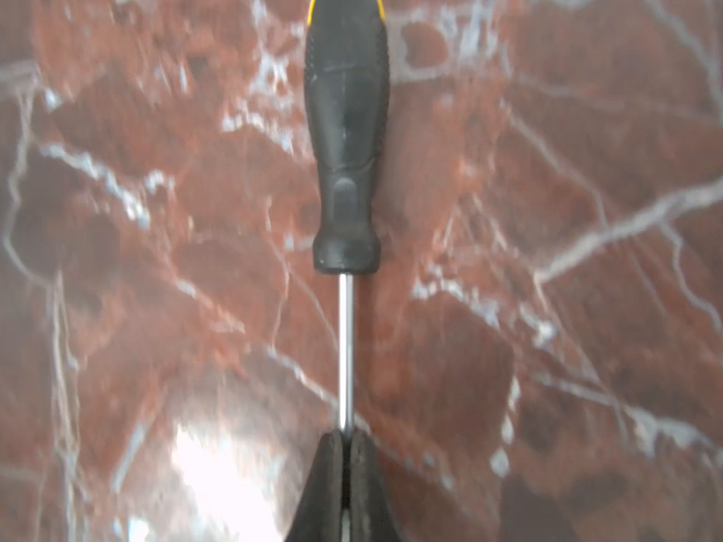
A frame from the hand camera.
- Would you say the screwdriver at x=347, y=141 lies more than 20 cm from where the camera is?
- Nope.
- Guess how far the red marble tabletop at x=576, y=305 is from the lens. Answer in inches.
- 4.0 in.
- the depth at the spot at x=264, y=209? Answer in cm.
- 10.7 cm.
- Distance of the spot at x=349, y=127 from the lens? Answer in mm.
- 87 mm.
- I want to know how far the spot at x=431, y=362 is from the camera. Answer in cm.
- 10.0 cm.
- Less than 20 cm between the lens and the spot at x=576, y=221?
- Yep.
